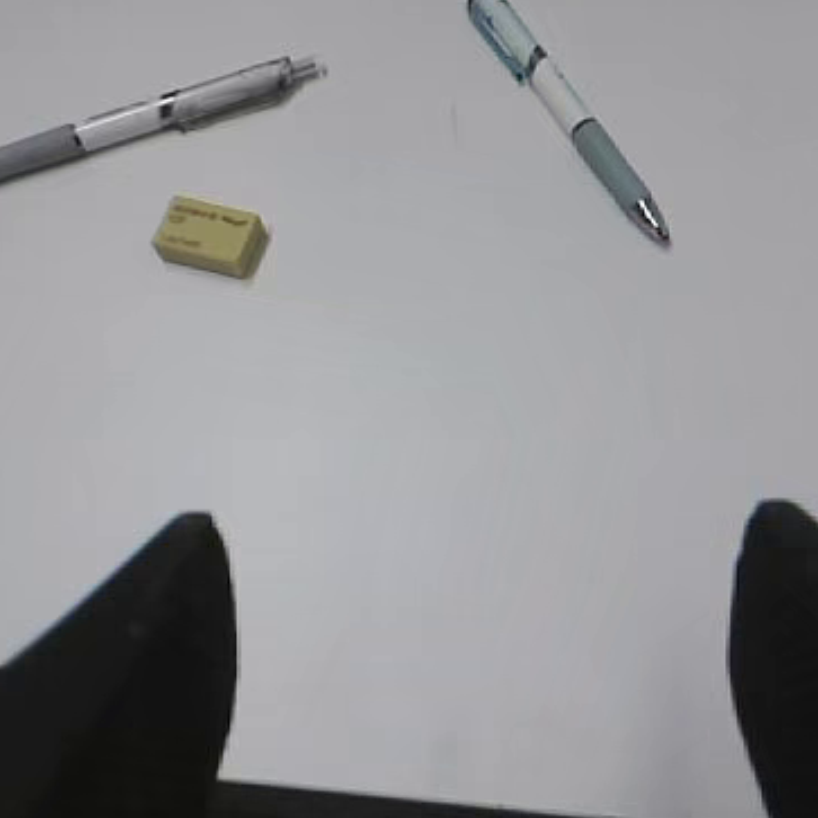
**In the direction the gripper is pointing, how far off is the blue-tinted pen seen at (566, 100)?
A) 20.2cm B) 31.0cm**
B

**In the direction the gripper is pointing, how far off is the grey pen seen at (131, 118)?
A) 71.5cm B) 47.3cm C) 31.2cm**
C

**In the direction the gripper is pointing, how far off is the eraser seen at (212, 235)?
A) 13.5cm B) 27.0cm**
B

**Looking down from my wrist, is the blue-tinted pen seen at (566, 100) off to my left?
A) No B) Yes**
A

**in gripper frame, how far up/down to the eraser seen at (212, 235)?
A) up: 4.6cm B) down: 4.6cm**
B

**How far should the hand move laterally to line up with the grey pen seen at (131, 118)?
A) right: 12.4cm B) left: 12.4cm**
B

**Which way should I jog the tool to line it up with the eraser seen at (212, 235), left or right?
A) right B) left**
B

